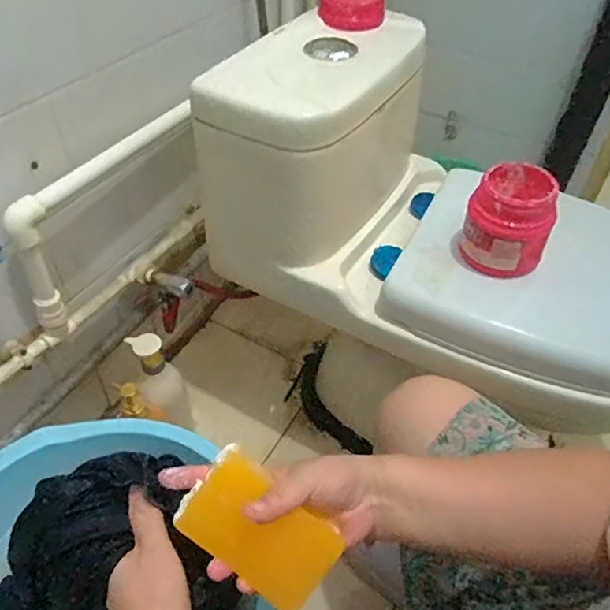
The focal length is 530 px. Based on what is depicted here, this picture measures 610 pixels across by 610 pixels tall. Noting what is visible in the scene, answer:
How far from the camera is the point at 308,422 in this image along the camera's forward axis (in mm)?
1039

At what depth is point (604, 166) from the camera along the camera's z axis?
129.5cm

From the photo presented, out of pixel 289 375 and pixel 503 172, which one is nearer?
pixel 503 172

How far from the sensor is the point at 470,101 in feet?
4.008

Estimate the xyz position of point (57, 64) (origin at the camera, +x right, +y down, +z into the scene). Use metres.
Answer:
(-0.310, -0.302, 0.668)

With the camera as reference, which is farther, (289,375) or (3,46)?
(289,375)

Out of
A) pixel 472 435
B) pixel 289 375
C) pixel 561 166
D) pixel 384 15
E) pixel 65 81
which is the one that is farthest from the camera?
pixel 561 166

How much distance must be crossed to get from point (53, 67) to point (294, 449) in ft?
2.390

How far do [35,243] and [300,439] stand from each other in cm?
59.1

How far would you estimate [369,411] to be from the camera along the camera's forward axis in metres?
1.017

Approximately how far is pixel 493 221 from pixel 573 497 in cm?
32.7

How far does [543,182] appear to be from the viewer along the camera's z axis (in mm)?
631

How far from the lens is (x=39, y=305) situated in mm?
718

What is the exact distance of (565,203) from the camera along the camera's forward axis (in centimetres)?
78.6

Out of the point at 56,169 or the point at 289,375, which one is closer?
the point at 56,169

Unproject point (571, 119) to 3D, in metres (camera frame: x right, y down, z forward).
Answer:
(0.609, -0.423, 1.213)

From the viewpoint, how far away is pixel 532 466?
0.399 m

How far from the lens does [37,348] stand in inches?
29.62

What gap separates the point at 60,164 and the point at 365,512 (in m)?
0.595

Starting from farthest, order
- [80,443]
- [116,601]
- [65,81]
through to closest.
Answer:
1. [65,81]
2. [80,443]
3. [116,601]

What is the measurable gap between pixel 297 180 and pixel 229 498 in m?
0.457

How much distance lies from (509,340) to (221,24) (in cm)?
68.9

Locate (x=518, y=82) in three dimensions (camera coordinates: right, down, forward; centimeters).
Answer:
(45.9, -48.0, 114.6)
